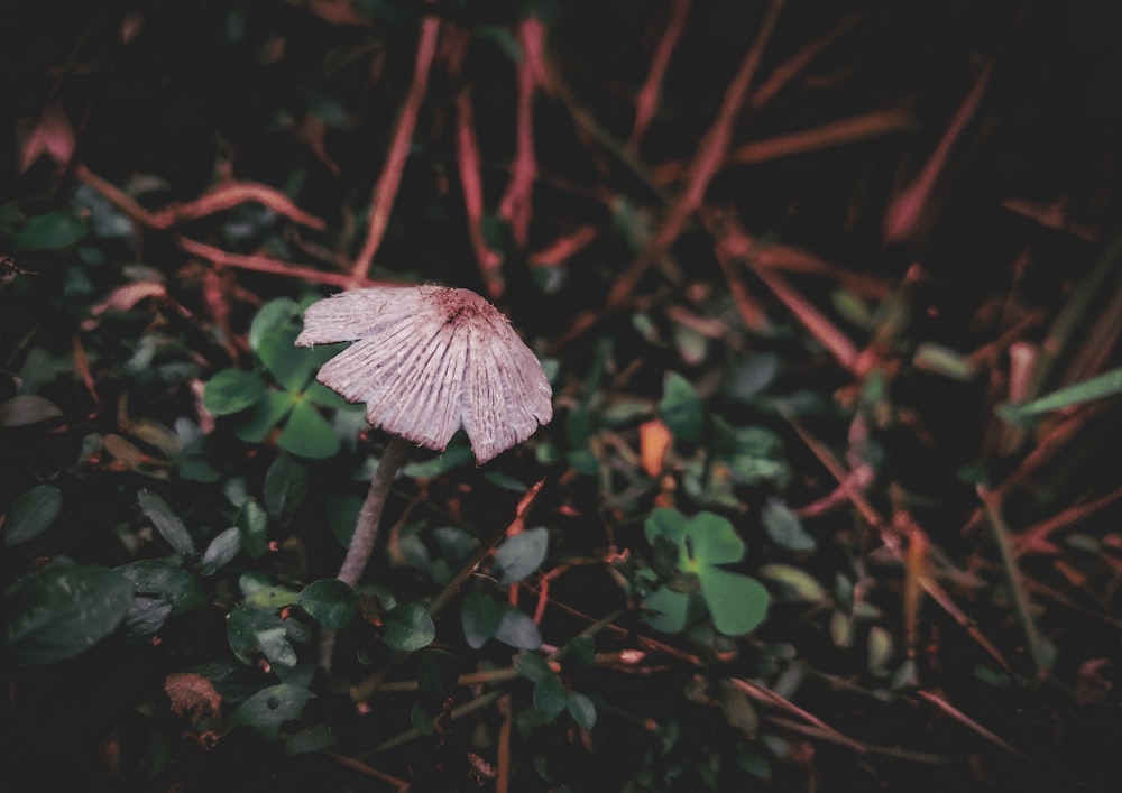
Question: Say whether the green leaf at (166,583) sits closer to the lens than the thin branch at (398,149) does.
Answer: yes

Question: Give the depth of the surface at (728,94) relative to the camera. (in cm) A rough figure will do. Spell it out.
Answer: sixteen centimetres

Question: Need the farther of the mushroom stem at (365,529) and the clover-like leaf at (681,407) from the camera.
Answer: the clover-like leaf

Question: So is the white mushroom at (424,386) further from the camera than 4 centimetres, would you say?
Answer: yes

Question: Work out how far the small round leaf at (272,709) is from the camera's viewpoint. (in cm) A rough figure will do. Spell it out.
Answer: nine centimetres

